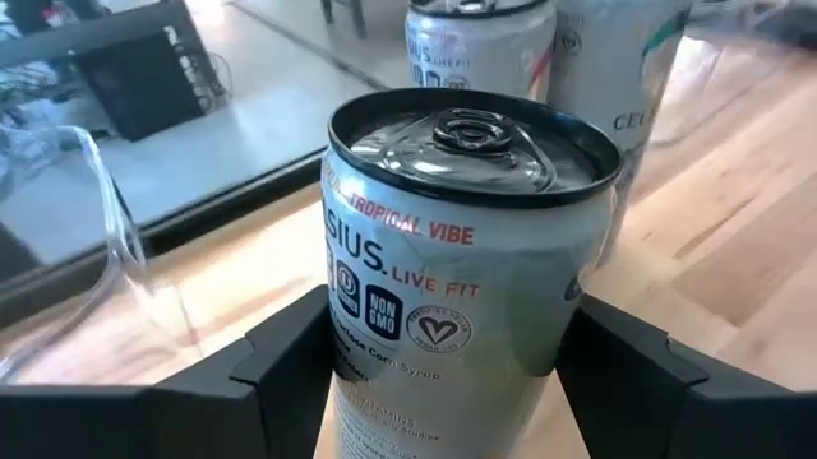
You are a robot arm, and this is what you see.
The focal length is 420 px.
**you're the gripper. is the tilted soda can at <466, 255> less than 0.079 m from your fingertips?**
yes

